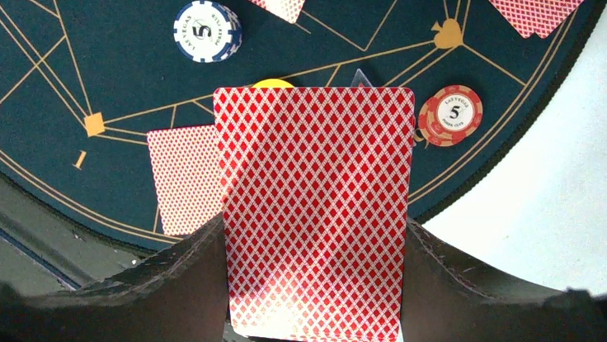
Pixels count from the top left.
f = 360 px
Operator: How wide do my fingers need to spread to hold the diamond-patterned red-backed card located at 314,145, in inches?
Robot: Around 2.4 in.
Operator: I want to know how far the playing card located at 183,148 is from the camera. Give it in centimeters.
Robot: Around 28.7 cm.
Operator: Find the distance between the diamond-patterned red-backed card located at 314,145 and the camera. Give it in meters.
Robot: Around 0.115 m.
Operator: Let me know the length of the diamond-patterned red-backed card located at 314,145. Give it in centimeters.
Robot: Around 9.2 cm.
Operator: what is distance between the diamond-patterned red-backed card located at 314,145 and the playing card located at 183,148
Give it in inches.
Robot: Around 8.0 in.
